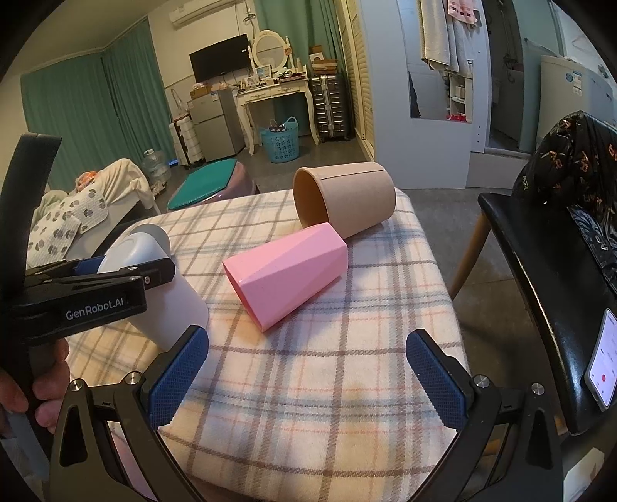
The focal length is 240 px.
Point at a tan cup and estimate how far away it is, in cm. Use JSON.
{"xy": [347, 201], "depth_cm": 21.2}
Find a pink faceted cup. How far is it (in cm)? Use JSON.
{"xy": [287, 274], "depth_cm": 17.4}
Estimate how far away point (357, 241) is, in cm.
25.9
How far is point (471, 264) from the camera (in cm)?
49.4
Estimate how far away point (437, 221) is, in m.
1.08
